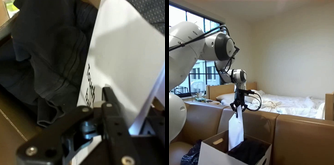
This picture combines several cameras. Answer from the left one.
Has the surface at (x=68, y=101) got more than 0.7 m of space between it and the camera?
No
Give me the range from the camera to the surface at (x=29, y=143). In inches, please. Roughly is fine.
~3 in
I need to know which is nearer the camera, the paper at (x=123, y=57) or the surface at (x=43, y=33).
The paper at (x=123, y=57)
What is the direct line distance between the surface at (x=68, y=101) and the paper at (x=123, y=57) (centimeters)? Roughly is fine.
~25 cm
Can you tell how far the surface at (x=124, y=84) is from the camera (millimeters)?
~139 mm
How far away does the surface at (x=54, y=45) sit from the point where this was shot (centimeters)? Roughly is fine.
~32 cm
